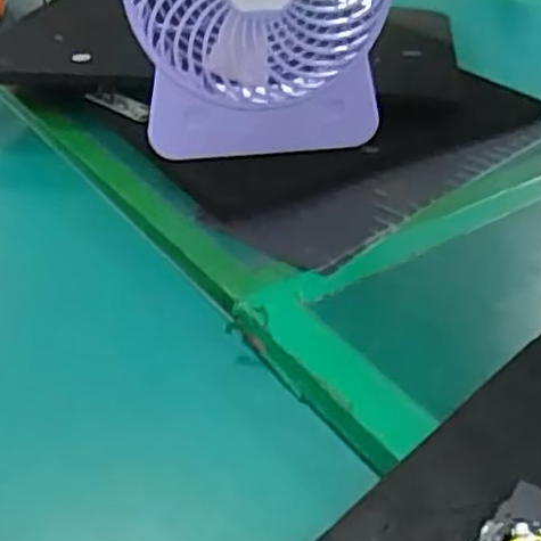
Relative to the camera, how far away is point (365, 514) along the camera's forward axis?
10.30 inches

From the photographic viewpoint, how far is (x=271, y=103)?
445 millimetres

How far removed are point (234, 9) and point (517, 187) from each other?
184 millimetres

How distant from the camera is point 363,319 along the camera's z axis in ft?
1.185

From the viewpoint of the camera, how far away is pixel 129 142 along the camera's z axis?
1.619 ft

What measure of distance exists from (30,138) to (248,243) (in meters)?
0.223

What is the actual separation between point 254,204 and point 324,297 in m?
0.089

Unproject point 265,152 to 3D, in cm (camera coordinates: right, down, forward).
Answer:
(-0.3, -7.0, 45.8)

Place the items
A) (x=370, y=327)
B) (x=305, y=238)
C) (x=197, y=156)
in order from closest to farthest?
(x=370, y=327)
(x=305, y=238)
(x=197, y=156)

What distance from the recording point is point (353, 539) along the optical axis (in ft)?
0.838

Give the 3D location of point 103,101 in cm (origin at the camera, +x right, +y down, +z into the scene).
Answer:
(-11.3, -11.4, 52.7)

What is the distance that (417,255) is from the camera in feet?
1.266

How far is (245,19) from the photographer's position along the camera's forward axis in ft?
1.357

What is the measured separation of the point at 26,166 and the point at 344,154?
8.25 inches

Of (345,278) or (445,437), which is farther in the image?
(345,278)

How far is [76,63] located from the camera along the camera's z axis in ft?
1.712

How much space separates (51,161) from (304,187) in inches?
7.08

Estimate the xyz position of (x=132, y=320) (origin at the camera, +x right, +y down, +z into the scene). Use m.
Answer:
(-0.073, 0.026, 0.422)

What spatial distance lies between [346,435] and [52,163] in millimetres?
297

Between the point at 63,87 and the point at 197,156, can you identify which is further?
the point at 63,87

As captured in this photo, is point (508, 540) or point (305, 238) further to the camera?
point (305, 238)

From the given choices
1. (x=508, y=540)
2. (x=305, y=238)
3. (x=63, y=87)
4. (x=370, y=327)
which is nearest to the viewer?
(x=508, y=540)

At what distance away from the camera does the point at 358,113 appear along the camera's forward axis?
1.471 feet
